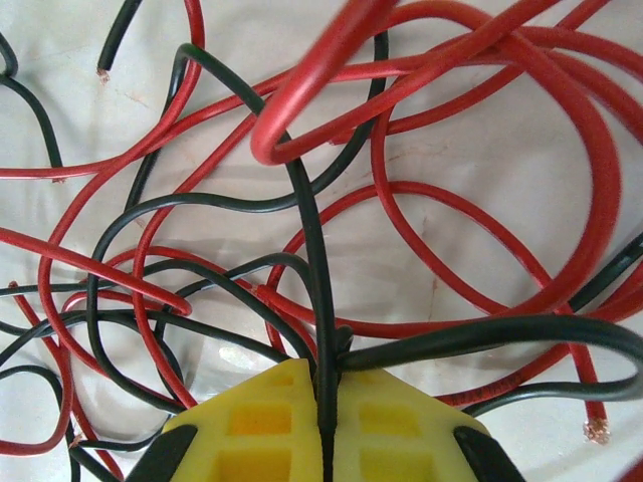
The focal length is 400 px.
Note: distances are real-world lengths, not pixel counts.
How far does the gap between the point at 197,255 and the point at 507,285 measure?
0.303 feet

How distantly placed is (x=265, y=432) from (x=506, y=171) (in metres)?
0.077

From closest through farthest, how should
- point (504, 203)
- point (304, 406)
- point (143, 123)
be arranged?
point (304, 406), point (504, 203), point (143, 123)

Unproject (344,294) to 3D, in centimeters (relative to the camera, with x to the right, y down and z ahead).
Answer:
(0.7, 1.6, 11.4)

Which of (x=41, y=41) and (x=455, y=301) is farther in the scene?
(x=41, y=41)

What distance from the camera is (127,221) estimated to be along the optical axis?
0.123 metres

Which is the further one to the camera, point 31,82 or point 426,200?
point 31,82

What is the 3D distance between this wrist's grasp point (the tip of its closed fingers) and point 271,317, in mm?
24

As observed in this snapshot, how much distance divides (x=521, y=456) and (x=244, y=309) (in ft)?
0.296

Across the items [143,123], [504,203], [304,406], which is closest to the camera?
[304,406]

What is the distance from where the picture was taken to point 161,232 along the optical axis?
0.133 meters

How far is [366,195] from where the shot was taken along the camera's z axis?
0.103 metres

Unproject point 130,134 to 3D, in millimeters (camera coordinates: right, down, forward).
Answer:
(-62, -35, 128)

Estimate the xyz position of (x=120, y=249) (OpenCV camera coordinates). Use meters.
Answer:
(-0.071, 0.003, 0.141)

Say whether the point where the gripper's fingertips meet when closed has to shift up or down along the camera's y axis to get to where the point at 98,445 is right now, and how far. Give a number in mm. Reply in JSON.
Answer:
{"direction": "down", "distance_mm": 53}

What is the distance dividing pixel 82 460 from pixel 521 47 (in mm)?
212

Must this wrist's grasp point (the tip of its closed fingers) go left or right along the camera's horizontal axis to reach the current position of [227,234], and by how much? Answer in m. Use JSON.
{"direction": "left", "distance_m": 0.030}

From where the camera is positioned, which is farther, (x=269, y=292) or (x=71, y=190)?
(x=71, y=190)

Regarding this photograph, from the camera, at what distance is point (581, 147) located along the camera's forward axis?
8.6 centimetres

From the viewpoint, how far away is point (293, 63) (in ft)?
0.341

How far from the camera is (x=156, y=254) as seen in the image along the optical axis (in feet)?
0.428

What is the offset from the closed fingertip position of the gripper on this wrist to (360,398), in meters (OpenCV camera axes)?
(0.006, -0.004, -0.021)

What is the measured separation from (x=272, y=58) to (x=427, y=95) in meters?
0.042

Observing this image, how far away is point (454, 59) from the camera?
74 mm

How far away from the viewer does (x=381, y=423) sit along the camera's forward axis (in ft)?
0.233

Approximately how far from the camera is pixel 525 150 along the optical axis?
9.0 cm

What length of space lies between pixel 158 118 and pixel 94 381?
0.374 ft
